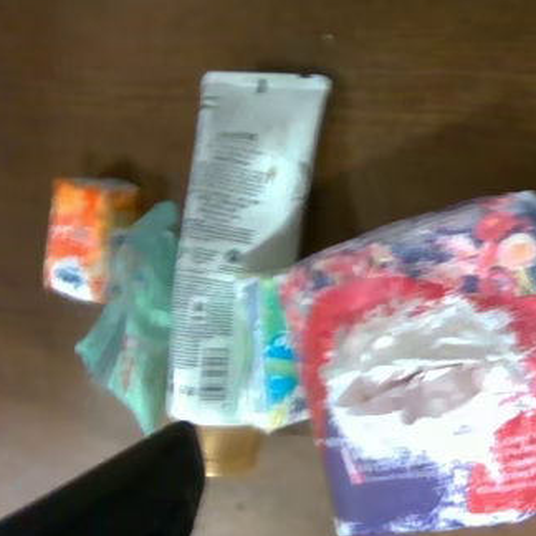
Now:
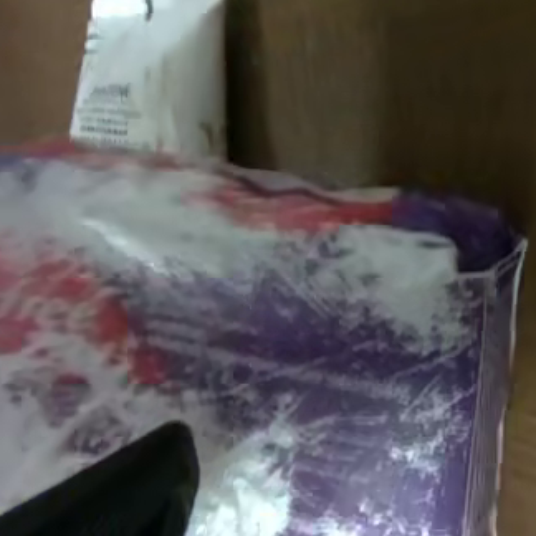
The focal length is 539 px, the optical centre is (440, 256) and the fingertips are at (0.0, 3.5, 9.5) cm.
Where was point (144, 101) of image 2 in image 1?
[268, 145]
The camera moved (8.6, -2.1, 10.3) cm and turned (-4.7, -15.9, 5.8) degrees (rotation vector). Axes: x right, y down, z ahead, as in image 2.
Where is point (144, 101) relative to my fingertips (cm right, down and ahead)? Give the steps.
In image 1: (268, 145)
Lens distortion: small
Without the rotation = (268, 145) rotated by (4.7, 15.9, -5.8) degrees = (409, 115)
Shift in x = 409 - 144 = 265 px
Pixels from centre = 409 - 440 = -31 px
Depth = (focal length × move right - pixels from centre × move ahead) / shift = (539 × 8.6 - (-31) × 10.3) / 265 = (4635.4 - (-319.3)) / 265 = 4954.7 / 265 = 18.7 cm
Right of the camera = (x - centre x) × depth / focal length = (144 - 440) × 18.7 / 539 = -10.3 cm
Down from the camera = (y - centre y) × depth / focal length = (101 - 256) × 18.7 / 539 = -5.4 cm
Offset = (right, down, depth) - fingertips = (-10.3, -5.4, 18.7) - (0.0, 3.5, 9.5) = (-10.3, -8.9, 9.2) cm
Between the fingers? no
